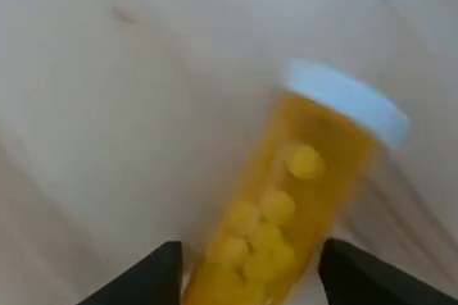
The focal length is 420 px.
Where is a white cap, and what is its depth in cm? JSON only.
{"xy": [316, 81], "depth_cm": 9.0}
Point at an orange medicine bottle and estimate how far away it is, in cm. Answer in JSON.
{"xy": [335, 123], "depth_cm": 8.6}
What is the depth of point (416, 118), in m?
0.101
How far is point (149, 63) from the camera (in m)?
0.099
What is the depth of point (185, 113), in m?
0.101
